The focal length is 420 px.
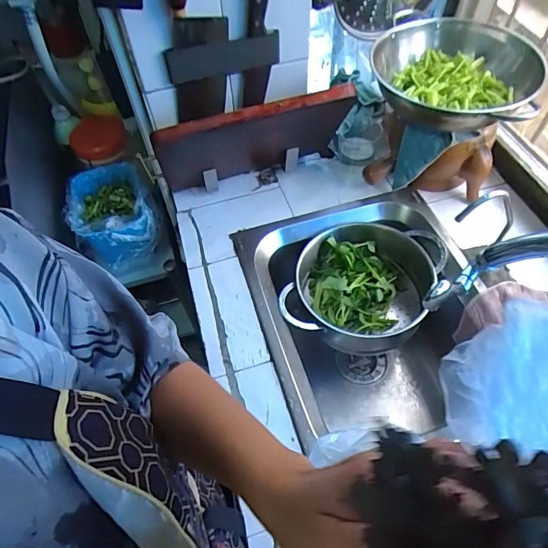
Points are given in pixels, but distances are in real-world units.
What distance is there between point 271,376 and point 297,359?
5.8 cm

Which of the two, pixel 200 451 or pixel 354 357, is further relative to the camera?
pixel 354 357

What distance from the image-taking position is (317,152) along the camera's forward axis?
0.921 metres

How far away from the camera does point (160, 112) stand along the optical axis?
748mm

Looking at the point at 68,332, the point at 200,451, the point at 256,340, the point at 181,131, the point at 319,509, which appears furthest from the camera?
the point at 256,340

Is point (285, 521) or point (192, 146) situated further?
point (192, 146)

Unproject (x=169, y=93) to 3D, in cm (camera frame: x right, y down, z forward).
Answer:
(-18.2, -31.4, 72.2)

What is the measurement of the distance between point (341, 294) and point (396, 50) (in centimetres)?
46.6

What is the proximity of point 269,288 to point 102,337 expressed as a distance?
0.504m

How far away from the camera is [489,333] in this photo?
232 mm

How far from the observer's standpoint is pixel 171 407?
1.152 feet

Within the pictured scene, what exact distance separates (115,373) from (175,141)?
1.437ft

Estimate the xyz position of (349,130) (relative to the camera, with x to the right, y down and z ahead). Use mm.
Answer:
(160, -305, 885)

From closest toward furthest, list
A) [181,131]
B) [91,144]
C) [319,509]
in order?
[319,509]
[181,131]
[91,144]

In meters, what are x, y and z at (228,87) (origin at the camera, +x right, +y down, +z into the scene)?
(-0.083, -0.339, 0.756)

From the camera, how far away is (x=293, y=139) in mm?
795

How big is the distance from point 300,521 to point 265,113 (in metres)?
0.583

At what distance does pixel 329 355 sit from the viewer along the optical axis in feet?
2.573

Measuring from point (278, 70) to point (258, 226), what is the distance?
0.931 ft

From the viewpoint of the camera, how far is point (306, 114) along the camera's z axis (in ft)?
2.286

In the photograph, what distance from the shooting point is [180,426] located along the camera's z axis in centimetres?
34.2

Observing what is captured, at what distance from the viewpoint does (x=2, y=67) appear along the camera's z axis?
873 mm

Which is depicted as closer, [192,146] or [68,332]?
[68,332]
